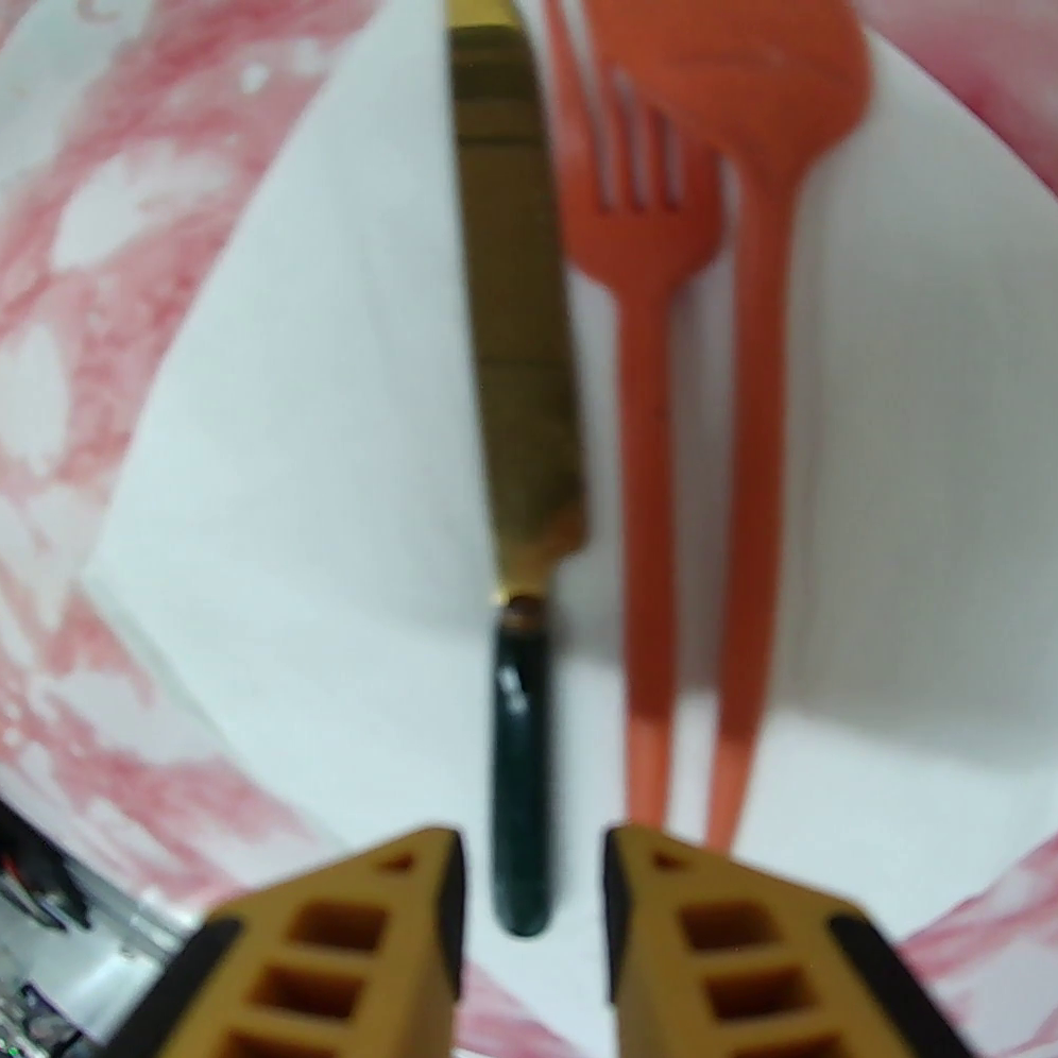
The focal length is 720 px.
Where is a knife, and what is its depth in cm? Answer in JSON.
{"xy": [513, 243], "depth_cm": 9.9}
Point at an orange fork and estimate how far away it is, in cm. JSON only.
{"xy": [645, 236], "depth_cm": 9.3}
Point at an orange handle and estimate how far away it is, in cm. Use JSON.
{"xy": [768, 205], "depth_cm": 8.0}
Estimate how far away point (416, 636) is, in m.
0.130
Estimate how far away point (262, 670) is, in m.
0.148
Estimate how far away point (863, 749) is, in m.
0.108
